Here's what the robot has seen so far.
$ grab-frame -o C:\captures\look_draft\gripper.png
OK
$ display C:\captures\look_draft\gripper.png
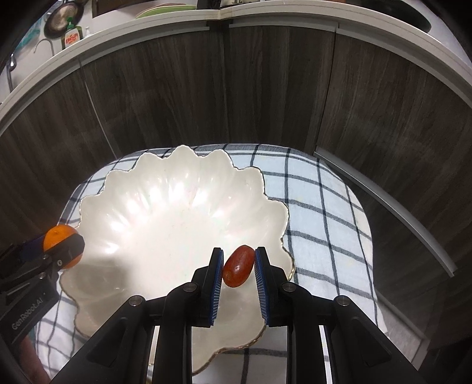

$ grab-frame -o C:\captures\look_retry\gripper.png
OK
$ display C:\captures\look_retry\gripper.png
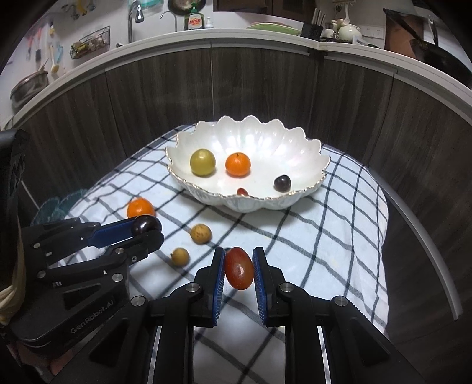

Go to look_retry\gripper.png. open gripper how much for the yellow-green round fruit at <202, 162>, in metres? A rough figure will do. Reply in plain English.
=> Close to 0.05m.
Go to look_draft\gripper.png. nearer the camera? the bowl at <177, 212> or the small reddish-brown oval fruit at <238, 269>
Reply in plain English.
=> Should be the small reddish-brown oval fruit.
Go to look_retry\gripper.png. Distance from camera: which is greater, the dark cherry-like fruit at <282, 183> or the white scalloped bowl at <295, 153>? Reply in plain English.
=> The white scalloped bowl is the farther one.
